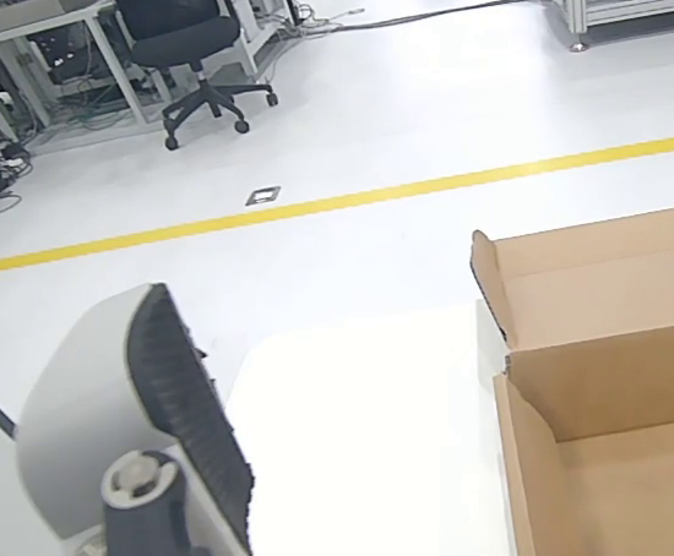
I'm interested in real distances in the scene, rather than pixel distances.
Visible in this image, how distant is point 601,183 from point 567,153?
0.889 feet

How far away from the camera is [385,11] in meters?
4.191

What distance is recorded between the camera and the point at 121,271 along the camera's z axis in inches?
94.68

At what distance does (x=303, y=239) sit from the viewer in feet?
7.169

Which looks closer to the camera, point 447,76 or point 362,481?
point 362,481

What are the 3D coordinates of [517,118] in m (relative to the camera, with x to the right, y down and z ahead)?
(0.767, -0.693, 2.465)

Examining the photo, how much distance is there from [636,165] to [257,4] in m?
3.122

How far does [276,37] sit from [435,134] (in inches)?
88.22

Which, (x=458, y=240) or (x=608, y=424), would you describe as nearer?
(x=608, y=424)

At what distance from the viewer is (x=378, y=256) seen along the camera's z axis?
196.7 cm

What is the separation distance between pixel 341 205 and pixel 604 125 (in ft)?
3.592

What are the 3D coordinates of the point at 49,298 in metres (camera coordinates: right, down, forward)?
(-1.050, 0.080, 2.412)

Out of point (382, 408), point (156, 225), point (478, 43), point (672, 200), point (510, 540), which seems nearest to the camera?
point (510, 540)

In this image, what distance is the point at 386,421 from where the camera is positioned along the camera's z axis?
410 millimetres

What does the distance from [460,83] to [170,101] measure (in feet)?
5.679

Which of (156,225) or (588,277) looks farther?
(156,225)

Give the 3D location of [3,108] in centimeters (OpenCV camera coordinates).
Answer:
(-203.0, -103.7, 409.3)

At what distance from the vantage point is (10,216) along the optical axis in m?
3.209

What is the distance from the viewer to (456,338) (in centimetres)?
45.7

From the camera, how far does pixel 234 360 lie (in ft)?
5.822

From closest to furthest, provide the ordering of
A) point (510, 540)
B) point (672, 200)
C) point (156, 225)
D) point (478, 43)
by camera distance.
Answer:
point (510, 540)
point (672, 200)
point (156, 225)
point (478, 43)

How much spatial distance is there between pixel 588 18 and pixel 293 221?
1.873m

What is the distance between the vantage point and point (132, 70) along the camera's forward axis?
387.6 cm
